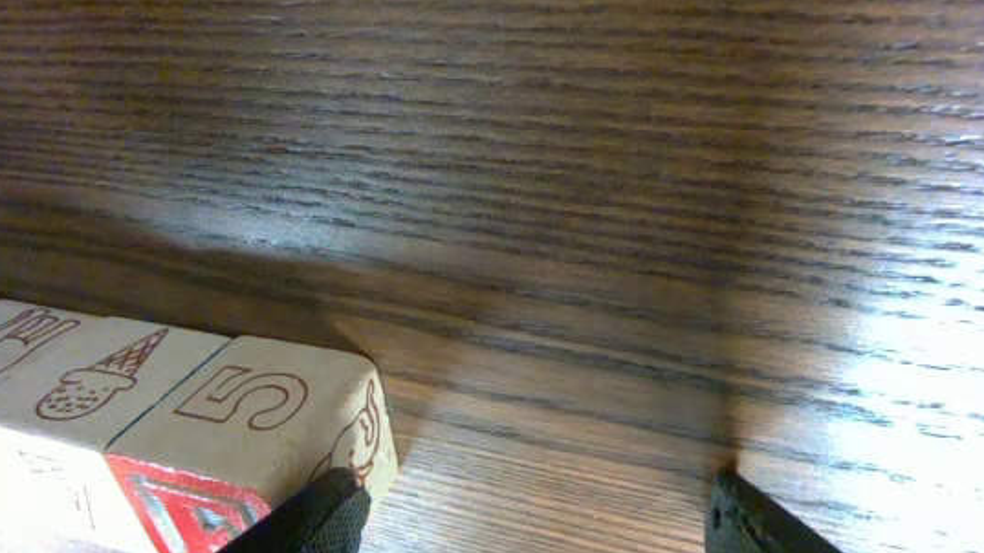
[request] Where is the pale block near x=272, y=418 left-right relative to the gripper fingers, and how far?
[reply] Approximately 40 mm left.
